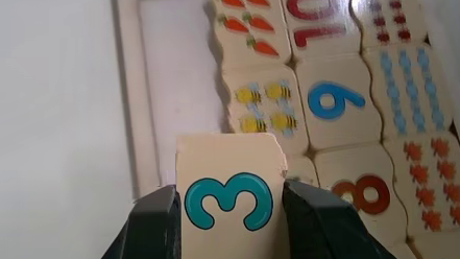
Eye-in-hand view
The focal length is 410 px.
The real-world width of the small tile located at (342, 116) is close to 0.026 m.
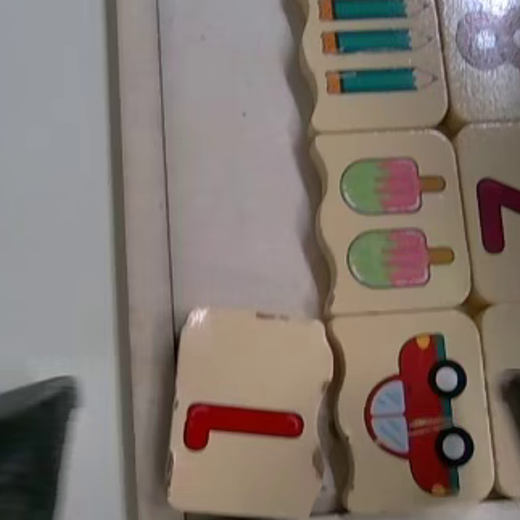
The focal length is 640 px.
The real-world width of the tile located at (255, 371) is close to 0.025 m.
